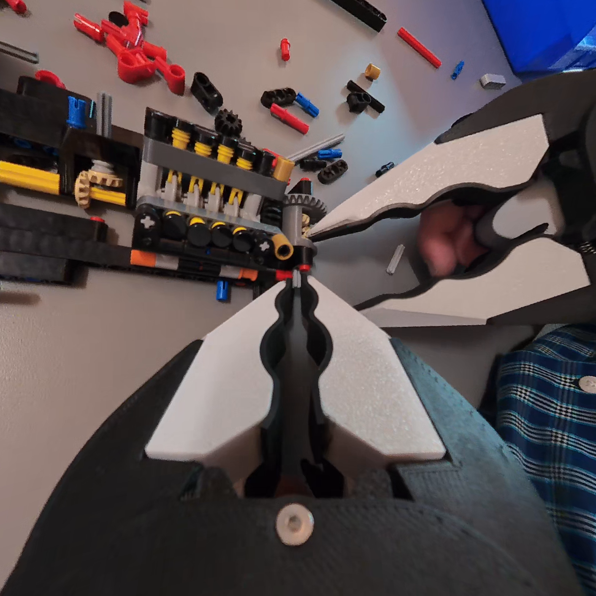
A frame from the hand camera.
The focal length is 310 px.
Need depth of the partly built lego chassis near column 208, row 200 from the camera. 12.2 centimetres
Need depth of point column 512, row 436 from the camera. 17.3 centimetres
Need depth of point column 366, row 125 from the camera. 21.3 centimetres
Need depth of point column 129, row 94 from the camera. 13.9 centimetres
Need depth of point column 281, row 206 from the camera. 14.0 centimetres
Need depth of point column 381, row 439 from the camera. 6.5 centimetres
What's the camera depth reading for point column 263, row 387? 7.8 centimetres
